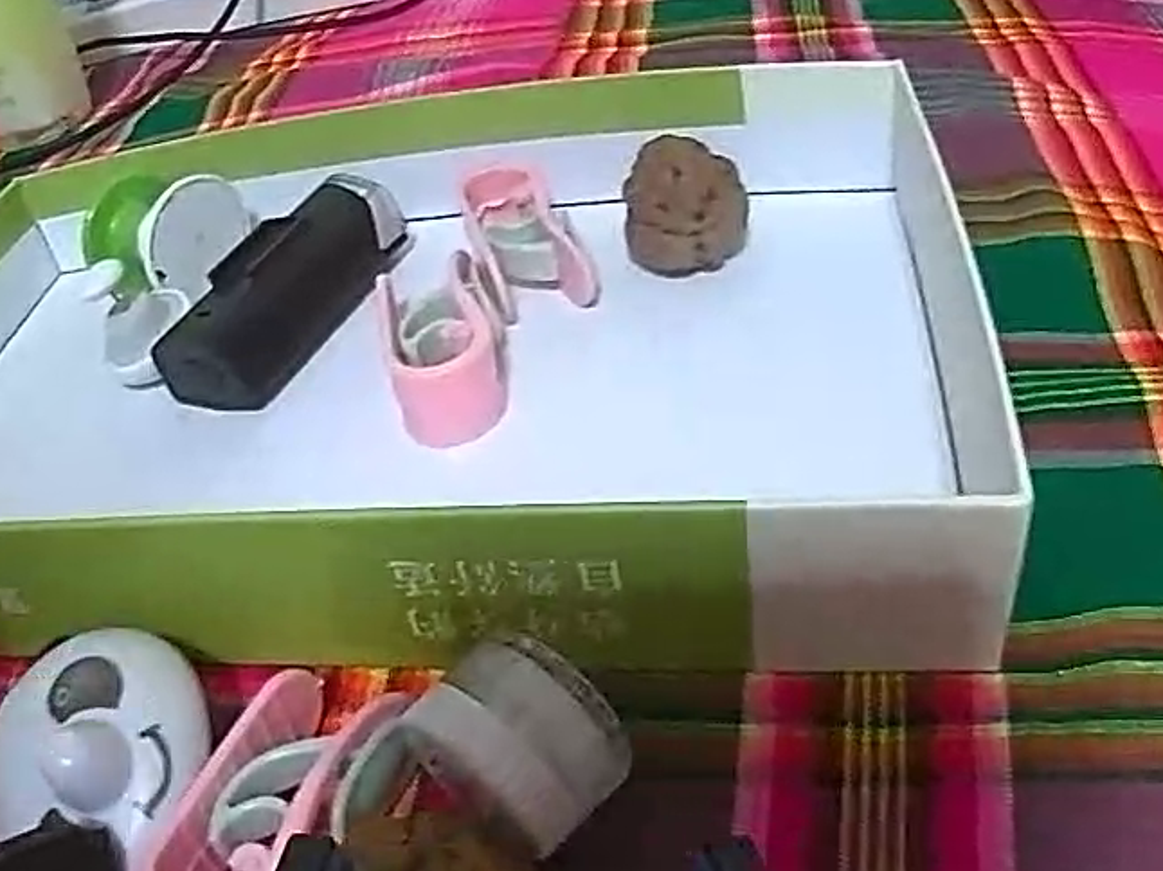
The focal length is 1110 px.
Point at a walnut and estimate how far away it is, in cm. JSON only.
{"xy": [681, 191], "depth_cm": 21.5}
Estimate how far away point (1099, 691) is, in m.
0.146
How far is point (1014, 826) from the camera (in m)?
0.137
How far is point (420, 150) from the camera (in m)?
0.256
